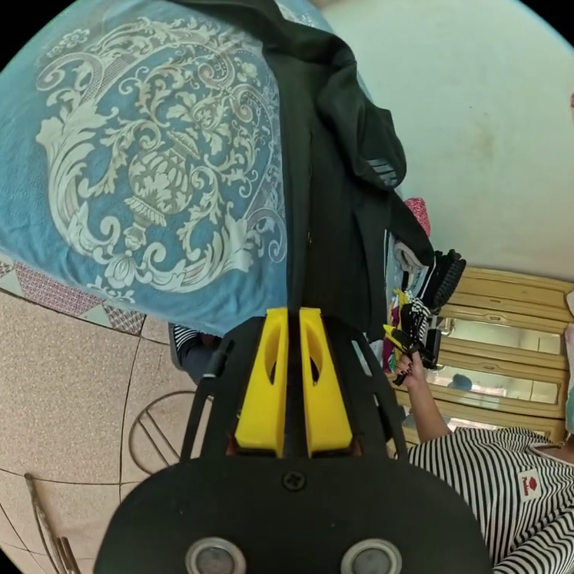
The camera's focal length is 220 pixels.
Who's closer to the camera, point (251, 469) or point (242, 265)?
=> point (251, 469)
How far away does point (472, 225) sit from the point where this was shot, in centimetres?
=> 119
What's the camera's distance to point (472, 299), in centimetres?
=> 141
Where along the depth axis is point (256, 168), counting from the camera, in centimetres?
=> 31
